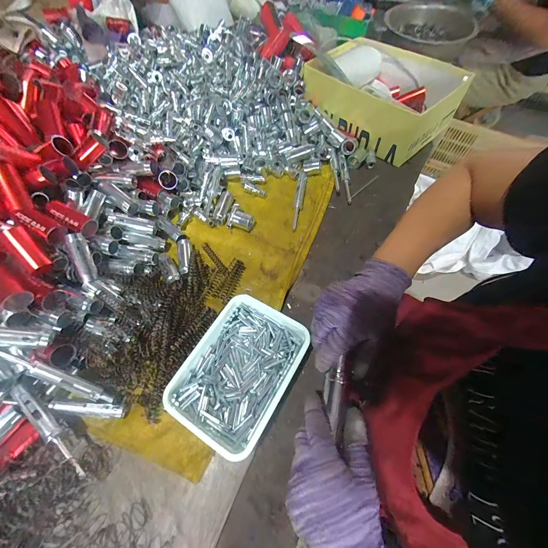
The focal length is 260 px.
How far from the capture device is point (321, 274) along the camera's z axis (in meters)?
0.425

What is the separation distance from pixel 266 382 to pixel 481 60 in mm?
1282

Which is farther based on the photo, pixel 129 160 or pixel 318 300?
pixel 129 160

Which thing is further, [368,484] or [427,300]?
[427,300]

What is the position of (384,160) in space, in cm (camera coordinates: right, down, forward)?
(24.3, -24.9, 56.4)

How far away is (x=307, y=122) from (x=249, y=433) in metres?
0.588

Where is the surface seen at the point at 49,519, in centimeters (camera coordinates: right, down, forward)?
(-24.7, 27.0, 28.3)

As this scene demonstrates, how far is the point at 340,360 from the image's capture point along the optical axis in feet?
0.885

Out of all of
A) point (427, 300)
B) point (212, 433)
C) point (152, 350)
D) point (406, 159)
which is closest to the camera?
point (427, 300)

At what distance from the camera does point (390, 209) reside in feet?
1.640

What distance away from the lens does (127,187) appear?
45.9 centimetres

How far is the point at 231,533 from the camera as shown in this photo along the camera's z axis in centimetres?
28.0

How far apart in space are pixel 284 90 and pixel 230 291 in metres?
0.453

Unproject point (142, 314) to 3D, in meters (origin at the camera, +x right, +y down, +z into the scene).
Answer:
(-0.195, 0.060, 0.380)

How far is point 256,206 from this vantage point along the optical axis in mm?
515

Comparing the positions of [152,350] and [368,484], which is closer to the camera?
[368,484]

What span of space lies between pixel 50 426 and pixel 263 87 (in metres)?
0.652

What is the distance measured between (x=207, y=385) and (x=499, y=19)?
3.863 feet

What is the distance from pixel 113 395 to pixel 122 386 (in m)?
0.016

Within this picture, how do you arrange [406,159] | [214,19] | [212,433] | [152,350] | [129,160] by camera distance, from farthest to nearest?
1. [214,19]
2. [406,159]
3. [129,160]
4. [152,350]
5. [212,433]

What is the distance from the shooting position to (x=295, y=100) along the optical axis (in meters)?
0.574

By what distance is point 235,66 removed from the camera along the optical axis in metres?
0.545

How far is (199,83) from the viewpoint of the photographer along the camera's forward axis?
49.7cm
